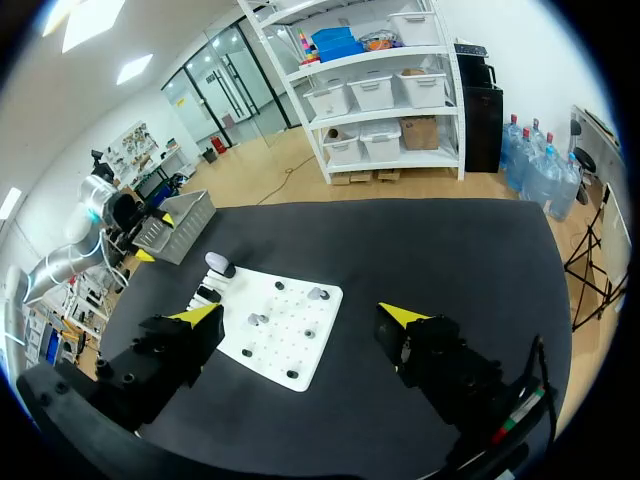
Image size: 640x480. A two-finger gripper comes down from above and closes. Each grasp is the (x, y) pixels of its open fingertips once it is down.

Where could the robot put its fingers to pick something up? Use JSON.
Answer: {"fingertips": [[216, 278], [228, 257]]}

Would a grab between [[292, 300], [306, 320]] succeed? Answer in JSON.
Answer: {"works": false, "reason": "misses"}

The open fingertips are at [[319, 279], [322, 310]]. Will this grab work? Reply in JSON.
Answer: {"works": true}

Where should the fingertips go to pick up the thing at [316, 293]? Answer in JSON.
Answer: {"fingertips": [[317, 305], [318, 284]]}

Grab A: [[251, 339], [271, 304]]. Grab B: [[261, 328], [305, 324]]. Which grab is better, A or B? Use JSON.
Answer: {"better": "A", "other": "finger_hits_object"}

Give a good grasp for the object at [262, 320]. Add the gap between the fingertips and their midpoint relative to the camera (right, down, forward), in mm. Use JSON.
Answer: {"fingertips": [[252, 332], [267, 309]], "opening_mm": 43, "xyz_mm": [-71, 133, 297]}

